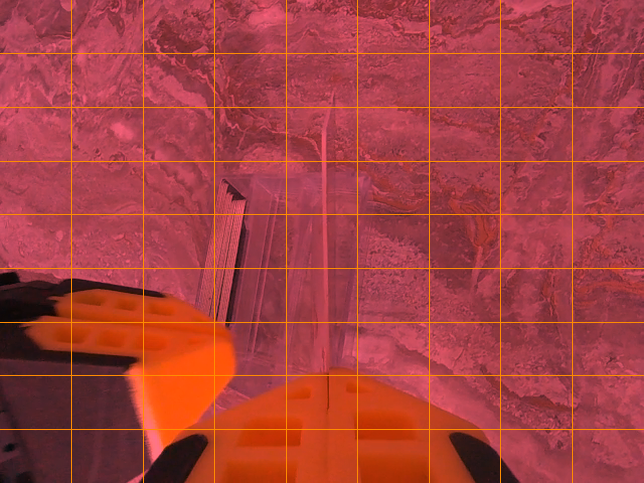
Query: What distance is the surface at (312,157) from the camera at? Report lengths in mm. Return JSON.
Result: {"result_mm": 240}
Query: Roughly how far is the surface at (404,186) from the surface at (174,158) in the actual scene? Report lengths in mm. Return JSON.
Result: {"result_mm": 180}
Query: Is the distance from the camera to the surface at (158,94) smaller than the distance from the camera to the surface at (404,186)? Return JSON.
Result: {"result": false}
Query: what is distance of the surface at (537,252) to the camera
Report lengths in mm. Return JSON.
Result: {"result_mm": 179}
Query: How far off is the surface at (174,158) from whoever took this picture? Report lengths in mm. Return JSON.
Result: {"result_mm": 296}
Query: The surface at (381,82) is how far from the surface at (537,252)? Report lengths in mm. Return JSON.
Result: {"result_mm": 125}
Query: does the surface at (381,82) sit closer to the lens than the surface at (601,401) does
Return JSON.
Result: {"result": false}
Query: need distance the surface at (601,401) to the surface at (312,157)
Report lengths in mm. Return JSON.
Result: {"result_mm": 188}
